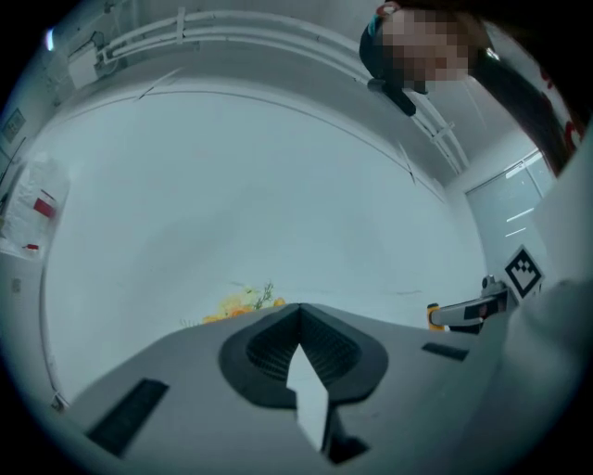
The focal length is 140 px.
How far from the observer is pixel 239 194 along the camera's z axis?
45.5 cm

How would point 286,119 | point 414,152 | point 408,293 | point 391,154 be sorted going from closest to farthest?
point 408,293 → point 286,119 → point 391,154 → point 414,152

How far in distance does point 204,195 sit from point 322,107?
1204 mm

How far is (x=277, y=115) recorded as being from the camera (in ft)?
2.161

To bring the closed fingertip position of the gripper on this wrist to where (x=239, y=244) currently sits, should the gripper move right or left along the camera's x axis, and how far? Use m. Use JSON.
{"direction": "left", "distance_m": 0.182}

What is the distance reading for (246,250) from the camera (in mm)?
411

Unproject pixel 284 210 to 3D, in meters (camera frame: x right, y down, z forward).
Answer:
(-0.042, -0.095, 0.495)

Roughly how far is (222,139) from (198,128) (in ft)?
0.519

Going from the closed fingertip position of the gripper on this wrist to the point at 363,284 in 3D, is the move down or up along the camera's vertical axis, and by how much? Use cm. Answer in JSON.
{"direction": "down", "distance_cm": 13.9}

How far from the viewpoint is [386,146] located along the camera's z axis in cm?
111.1

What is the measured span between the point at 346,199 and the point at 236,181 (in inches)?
18.74

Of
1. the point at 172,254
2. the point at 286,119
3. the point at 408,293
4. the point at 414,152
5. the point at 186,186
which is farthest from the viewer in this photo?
the point at 414,152

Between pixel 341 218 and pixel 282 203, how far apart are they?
10.10 inches

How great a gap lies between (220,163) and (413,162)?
76.48 inches

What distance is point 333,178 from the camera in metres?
0.630

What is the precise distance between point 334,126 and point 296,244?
0.907 meters

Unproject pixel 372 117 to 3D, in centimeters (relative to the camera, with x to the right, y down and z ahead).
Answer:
(89.6, -142.1, 124.5)

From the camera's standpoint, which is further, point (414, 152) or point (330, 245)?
point (414, 152)

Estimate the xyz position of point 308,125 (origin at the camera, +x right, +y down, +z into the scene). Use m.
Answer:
(0.069, -0.667, 0.712)

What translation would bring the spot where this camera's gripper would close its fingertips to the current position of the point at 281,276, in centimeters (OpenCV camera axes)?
(-5.6, 7.2, 31.3)

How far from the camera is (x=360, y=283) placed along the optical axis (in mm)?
513

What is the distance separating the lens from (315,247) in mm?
492

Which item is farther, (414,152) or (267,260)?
(414,152)

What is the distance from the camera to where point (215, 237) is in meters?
0.390

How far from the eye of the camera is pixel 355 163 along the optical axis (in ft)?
2.425

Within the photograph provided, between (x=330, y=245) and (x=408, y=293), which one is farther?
(x=408, y=293)

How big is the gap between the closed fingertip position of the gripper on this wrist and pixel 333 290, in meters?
0.399
